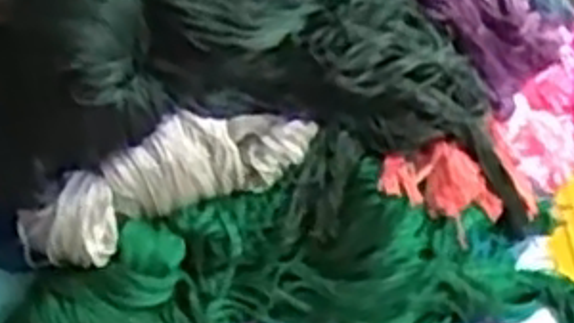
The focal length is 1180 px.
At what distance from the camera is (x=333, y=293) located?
718mm

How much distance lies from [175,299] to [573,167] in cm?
33.7

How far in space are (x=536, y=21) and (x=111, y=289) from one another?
13.38 inches

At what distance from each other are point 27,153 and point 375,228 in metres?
0.211

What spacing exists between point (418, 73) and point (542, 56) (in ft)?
0.467

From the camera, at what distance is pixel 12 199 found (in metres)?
0.655

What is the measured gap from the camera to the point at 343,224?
2.329ft

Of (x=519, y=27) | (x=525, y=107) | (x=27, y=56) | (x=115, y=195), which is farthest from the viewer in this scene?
(x=525, y=107)

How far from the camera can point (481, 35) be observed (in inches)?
30.16

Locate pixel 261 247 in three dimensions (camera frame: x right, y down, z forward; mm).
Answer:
(-15, 51, 705)

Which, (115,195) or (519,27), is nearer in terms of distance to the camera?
(115,195)

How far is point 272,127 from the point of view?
696 millimetres

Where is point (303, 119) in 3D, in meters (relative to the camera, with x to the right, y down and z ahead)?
(0.010, -0.025, 0.701)

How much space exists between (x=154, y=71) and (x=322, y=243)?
15.0 centimetres

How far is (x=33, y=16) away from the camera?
608mm

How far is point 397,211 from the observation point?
707 millimetres

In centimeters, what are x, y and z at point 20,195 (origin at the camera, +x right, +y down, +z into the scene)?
(-14.7, 1.9, 65.1)

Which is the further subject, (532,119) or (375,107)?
(532,119)

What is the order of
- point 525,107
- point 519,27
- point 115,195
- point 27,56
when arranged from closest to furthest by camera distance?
1. point 27,56
2. point 115,195
3. point 519,27
4. point 525,107

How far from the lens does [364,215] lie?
70.5 cm

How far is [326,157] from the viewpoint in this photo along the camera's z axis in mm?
706

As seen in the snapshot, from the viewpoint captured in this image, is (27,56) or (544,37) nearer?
(27,56)

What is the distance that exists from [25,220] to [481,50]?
31.3 centimetres
